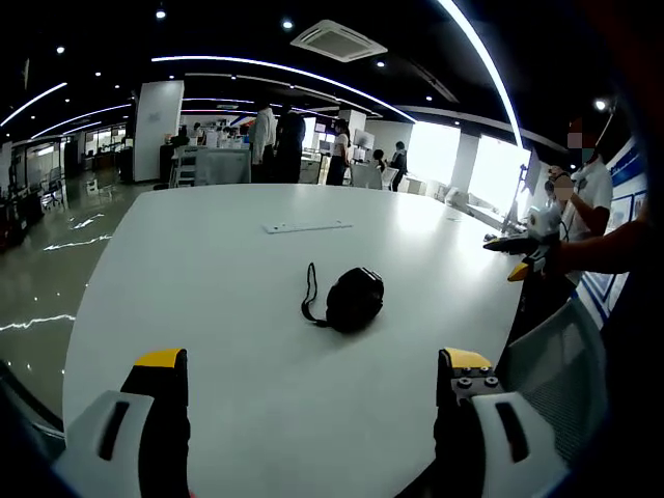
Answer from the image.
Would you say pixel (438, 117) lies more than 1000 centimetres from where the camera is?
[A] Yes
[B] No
B

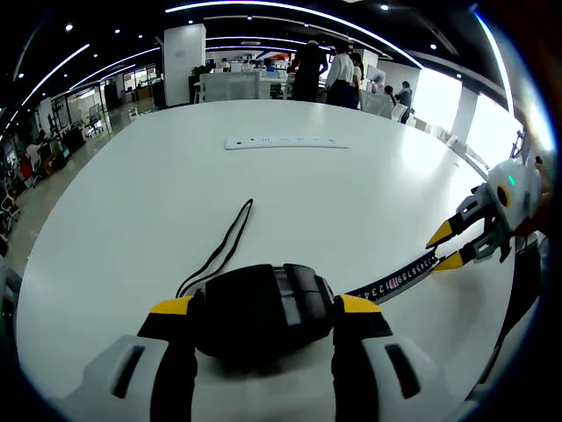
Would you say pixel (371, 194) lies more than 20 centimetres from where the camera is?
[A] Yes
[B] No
A

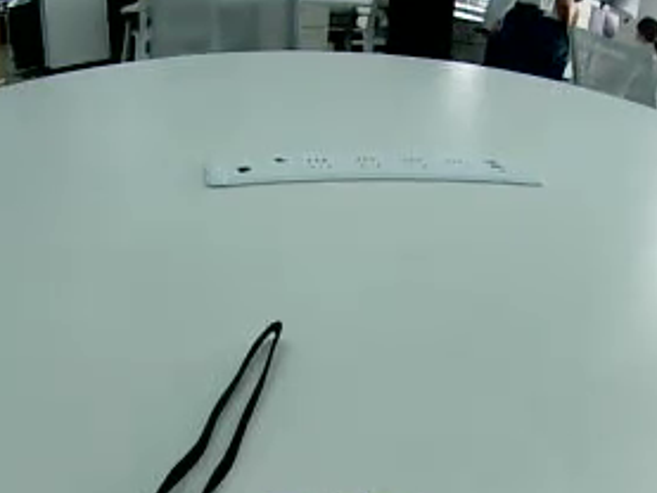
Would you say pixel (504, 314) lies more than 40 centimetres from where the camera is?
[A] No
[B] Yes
A

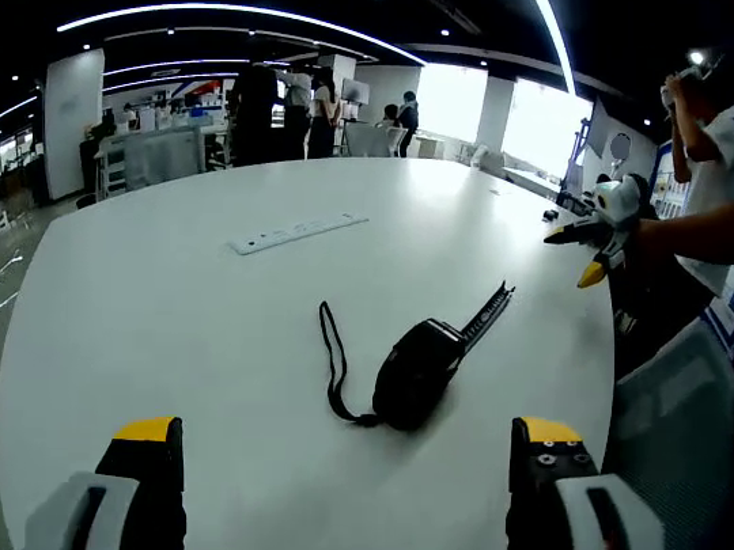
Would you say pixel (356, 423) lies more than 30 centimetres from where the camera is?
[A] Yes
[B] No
B

